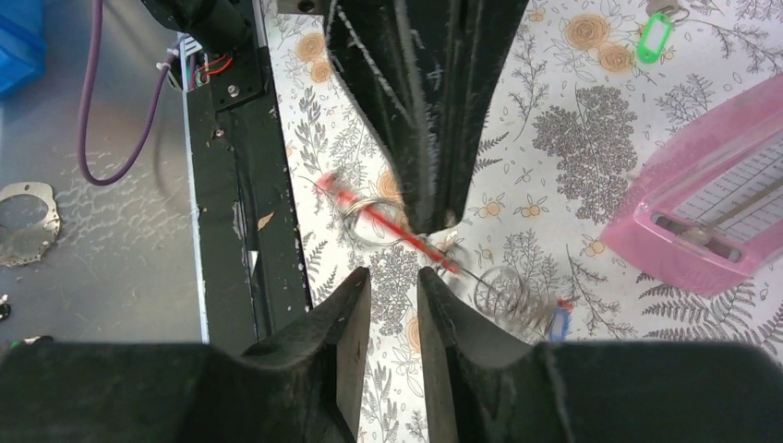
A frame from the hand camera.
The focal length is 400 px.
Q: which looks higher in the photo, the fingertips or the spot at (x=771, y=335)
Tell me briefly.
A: In the photo, the fingertips appear higher than the spot at (x=771, y=335).
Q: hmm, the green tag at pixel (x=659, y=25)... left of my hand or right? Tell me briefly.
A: right
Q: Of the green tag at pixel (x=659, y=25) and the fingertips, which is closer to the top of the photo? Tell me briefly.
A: The green tag at pixel (x=659, y=25) is nearer the top of the photo than the fingertips.
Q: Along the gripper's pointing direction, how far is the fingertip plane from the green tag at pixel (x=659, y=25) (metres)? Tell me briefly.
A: About 0.298 m along the axis.
